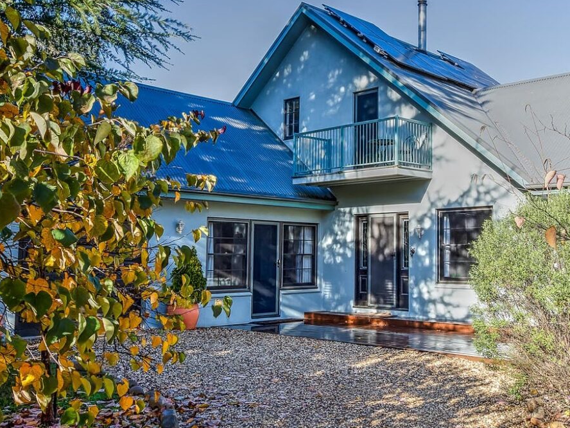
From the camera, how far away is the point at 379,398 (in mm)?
7224

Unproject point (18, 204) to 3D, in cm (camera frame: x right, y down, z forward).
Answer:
(-66, -3, 178)

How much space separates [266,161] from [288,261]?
97.9 inches

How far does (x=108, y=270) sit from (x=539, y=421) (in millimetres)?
4261

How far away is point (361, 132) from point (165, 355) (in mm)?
10769

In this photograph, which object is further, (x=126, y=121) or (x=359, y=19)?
(x=359, y=19)

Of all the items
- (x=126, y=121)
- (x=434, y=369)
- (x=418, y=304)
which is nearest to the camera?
(x=126, y=121)

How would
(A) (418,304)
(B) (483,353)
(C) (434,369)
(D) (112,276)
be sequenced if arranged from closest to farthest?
(D) (112,276) < (B) (483,353) < (C) (434,369) < (A) (418,304)

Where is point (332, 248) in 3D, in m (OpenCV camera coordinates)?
(1.22, 0.81, 14.97)

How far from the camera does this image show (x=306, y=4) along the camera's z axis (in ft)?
49.7

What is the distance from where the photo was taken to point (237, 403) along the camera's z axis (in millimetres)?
7220

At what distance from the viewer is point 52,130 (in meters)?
2.23

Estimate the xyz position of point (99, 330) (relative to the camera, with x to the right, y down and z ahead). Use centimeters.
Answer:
(-74, 48, 282)

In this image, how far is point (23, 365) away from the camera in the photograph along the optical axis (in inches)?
106

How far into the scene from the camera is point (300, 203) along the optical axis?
14.4 m

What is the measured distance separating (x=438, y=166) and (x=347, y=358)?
5078 mm

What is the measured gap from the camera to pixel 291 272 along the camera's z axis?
14.8 meters

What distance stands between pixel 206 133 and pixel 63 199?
2.30 meters

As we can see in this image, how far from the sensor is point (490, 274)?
21.9 feet

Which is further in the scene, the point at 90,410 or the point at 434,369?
the point at 434,369

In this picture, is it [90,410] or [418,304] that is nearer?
[90,410]

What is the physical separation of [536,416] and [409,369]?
2923 millimetres

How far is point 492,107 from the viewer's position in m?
14.6
